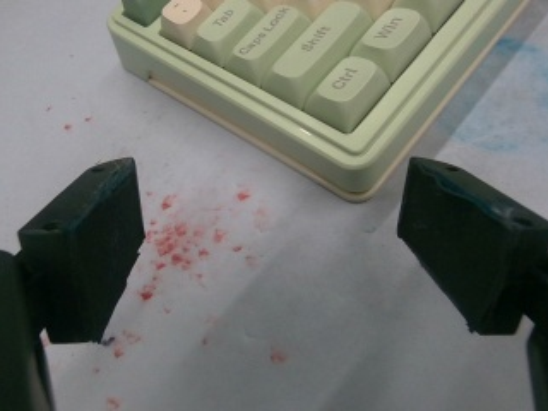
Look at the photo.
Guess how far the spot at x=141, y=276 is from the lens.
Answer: Depth: 13.6 centimetres.
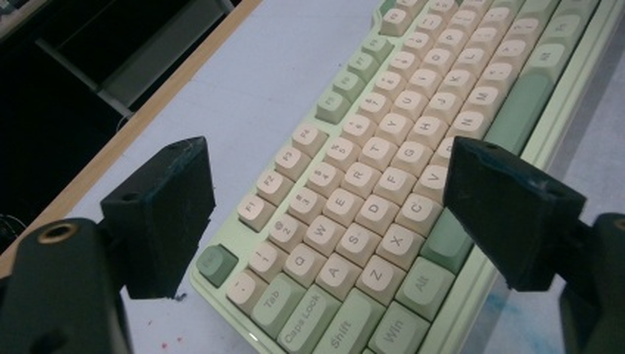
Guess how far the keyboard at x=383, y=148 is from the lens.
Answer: Depth: 18.2 centimetres.
